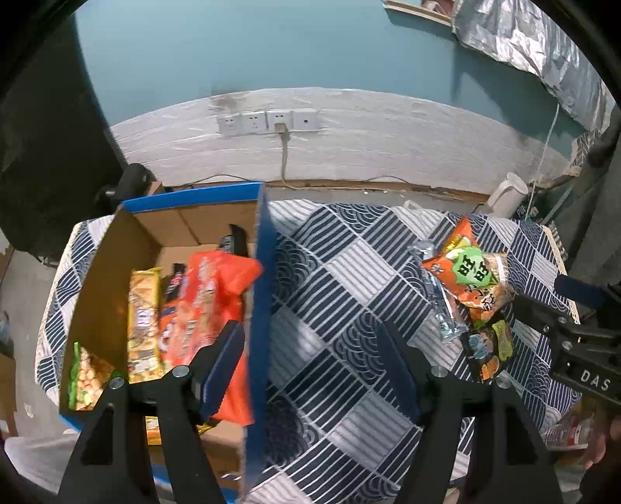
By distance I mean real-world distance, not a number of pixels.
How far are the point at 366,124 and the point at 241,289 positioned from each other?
740 millimetres

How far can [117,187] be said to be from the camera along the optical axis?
2.253ft

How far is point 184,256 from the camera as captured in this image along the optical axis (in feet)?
1.114

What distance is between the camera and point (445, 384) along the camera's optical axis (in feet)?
0.207

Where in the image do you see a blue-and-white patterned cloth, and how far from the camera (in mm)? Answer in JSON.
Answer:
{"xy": [342, 295], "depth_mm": 292}

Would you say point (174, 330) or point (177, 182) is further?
point (177, 182)

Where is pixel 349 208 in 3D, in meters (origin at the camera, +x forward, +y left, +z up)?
(0.353, -0.062, 0.081)

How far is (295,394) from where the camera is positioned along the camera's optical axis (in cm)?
23.0

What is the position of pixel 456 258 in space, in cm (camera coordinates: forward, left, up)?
(24.4, -17.5, 0.4)

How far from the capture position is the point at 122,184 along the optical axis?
27.36 inches

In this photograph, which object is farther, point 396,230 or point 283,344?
point 396,230

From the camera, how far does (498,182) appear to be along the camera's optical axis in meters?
0.795

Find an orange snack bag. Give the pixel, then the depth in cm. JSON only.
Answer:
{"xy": [210, 306], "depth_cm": 16.4}

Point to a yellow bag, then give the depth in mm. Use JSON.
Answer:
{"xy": [144, 322], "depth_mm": 219}

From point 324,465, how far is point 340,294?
0.680 feet

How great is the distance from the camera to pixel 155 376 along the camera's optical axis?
189 mm

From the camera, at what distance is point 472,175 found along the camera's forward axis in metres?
0.801

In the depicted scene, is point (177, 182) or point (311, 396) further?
point (177, 182)

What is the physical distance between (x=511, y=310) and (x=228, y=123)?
36.31 inches

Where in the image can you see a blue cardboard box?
[260, 295]

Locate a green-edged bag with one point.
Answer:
(87,382)

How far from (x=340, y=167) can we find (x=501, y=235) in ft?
2.102
